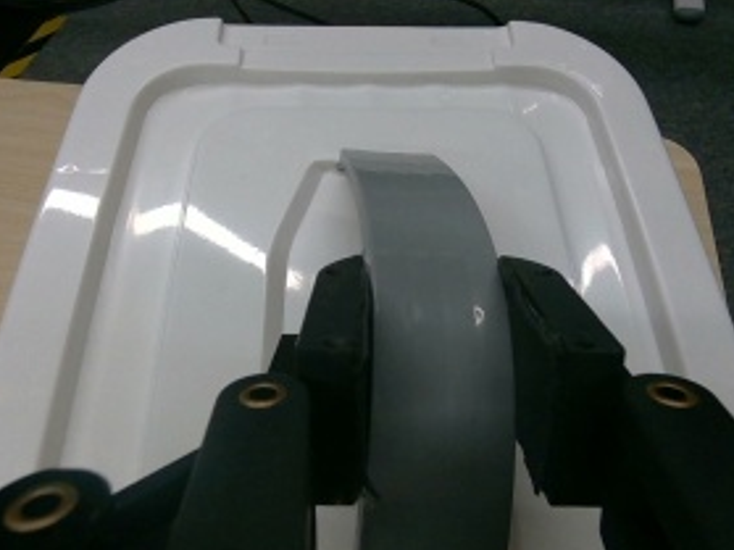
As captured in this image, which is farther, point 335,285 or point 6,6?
point 6,6

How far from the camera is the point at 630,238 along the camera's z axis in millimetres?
148

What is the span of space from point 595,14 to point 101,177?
1.506 metres

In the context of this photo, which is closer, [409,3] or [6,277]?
[6,277]

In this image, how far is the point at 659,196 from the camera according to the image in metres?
0.151

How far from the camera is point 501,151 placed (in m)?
0.167

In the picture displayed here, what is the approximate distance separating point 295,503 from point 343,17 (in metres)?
1.533

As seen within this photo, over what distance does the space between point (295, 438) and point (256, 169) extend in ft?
0.374

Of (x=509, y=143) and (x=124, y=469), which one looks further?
(x=509, y=143)

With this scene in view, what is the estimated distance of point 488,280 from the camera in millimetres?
87

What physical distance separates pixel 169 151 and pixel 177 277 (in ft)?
0.150

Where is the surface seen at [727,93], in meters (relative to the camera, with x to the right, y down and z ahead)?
(0.781, -0.394, 1.198)

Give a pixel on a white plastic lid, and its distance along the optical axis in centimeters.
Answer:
(156, 238), 14.9 centimeters

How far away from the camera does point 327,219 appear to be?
0.151 m

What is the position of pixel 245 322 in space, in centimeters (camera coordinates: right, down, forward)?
(-2.7, 1.1, 13.0)

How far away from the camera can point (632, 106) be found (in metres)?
0.168

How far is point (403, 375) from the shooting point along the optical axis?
0.260 ft

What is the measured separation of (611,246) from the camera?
149 millimetres
